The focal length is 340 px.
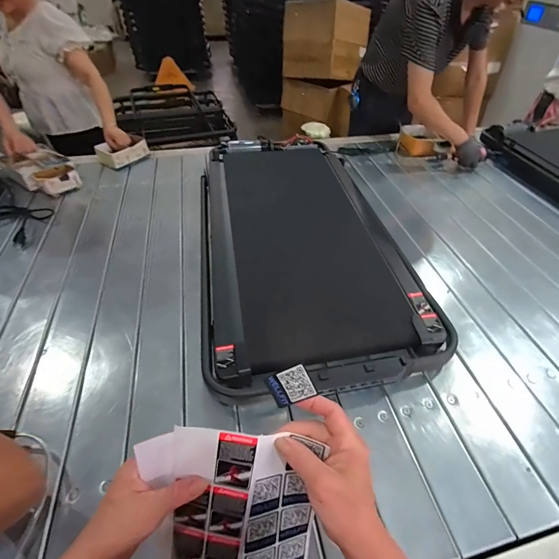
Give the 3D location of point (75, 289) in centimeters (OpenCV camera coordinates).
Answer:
(-55.9, 2.7, 97.8)

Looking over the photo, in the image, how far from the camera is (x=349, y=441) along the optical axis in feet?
0.963

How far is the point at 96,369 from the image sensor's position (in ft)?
2.561

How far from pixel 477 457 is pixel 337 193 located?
33.35 inches

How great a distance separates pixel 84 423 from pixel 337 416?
0.567 metres

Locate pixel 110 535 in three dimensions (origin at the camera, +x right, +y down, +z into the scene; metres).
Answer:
(-0.142, 0.217, 0.297)

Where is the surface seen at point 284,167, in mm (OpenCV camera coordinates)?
(25, -432, 1301)

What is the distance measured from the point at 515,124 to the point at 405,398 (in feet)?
5.561

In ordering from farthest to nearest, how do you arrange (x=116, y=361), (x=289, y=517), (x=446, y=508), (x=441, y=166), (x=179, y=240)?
(x=441, y=166)
(x=179, y=240)
(x=116, y=361)
(x=446, y=508)
(x=289, y=517)

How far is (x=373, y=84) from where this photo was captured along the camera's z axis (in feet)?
5.311

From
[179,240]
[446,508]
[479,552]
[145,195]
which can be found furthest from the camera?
[145,195]

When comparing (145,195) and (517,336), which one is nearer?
(517,336)

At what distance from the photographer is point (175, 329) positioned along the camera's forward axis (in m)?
0.825

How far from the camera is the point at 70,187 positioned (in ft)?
4.378

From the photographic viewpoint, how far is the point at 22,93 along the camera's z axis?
175.0cm

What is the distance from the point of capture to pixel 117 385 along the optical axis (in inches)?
28.91

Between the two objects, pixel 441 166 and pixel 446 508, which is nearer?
pixel 446 508

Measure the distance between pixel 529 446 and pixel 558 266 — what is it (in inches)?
26.72

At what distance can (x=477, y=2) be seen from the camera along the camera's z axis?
1236mm

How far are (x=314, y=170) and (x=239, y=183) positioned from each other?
0.300 meters

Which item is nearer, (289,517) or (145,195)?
(289,517)

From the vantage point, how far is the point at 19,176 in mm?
1391

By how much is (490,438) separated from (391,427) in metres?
0.194
